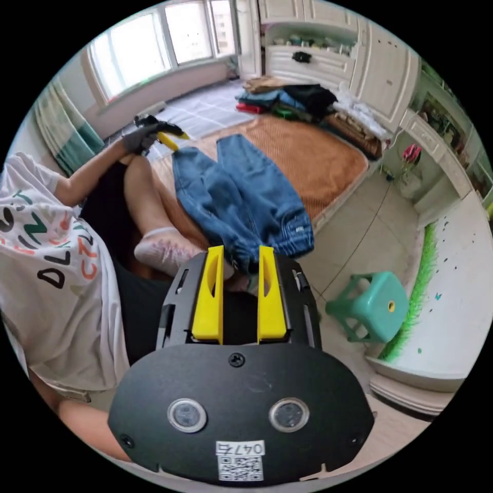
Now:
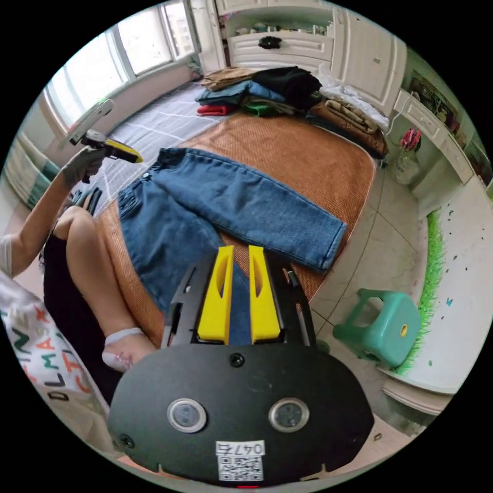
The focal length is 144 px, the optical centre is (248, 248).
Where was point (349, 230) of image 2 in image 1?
[336, 195]
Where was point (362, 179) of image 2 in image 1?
[353, 170]
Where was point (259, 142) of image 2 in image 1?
[282, 137]
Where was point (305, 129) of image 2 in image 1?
[317, 133]
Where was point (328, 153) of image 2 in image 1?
[330, 150]
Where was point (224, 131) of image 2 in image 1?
[257, 125]
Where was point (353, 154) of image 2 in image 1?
[351, 154]
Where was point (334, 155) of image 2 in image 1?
[335, 152]
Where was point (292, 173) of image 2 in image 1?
[302, 157]
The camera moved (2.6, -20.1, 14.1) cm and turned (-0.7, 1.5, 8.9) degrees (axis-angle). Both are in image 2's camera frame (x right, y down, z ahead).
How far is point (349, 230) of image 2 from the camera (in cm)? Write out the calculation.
In image 1: (336, 195)
Lens distortion: too large to triangulate
Estimated depth ≈ 30.2 cm
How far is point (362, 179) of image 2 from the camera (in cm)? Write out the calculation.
In image 1: (353, 170)
Lens distortion: too large to triangulate
Estimated depth ≈ 35.6 cm
